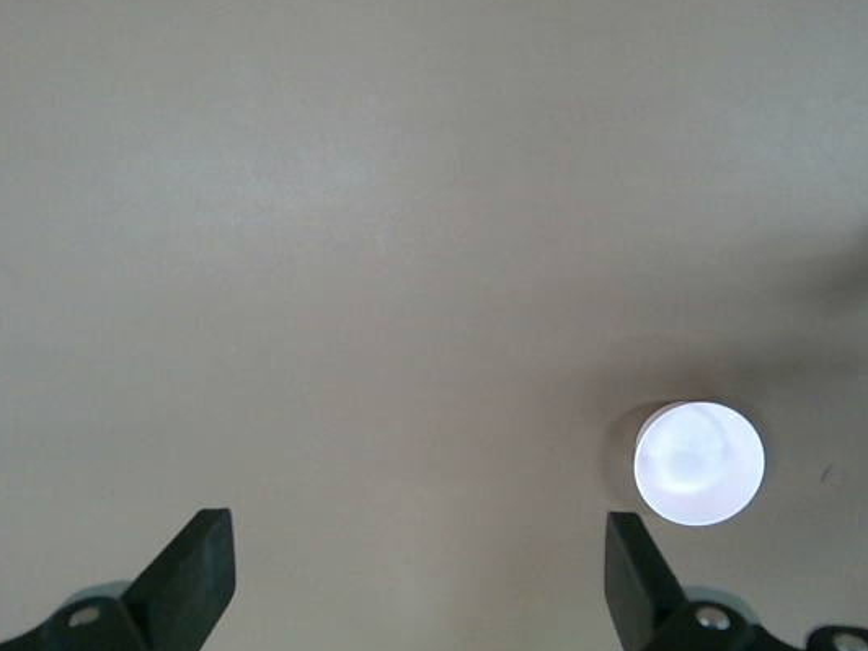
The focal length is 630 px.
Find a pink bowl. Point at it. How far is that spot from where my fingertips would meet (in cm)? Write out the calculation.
Where the fingertips would meet: at (419, 549), depth ~ 16.4 cm
Pink bowl: at (700, 462), depth ~ 62.4 cm
Ahead = object depth - fingertip depth = 62.4 - 16.4 = 46.0 cm
Right of the fingertips ~ 25.0 cm
Down from the fingertips ~ 8.8 cm
Total distance = sqrt(ahead**2 + right**2 + down**2) = sqrt(46.0**2 + 25.0**2 + 8.8**2) = 53.1 cm
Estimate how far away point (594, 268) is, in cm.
59.8
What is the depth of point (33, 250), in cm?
61.9
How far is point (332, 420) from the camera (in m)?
0.631
